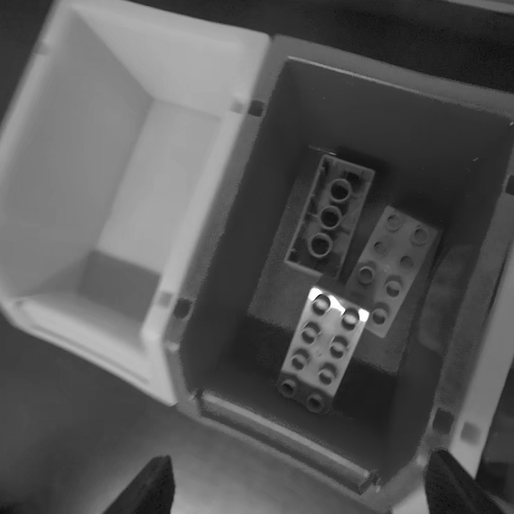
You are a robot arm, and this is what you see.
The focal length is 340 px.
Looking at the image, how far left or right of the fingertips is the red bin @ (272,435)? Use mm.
5 left
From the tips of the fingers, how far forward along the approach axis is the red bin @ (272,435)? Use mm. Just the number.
58
